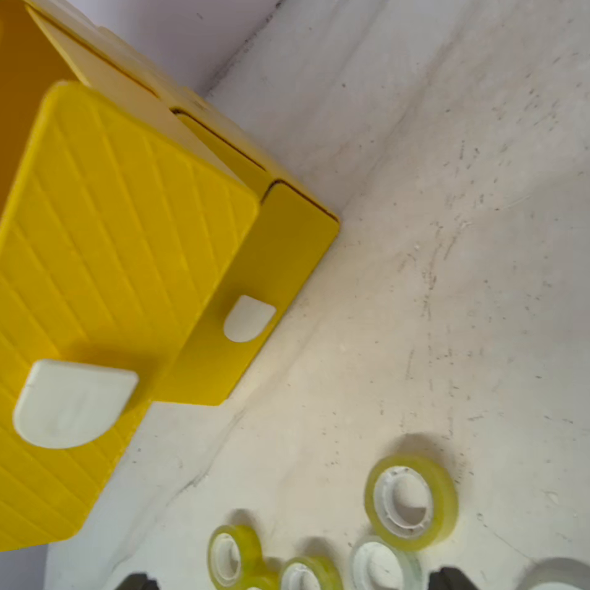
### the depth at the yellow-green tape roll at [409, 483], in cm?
24.9

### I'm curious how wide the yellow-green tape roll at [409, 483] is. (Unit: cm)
5.1

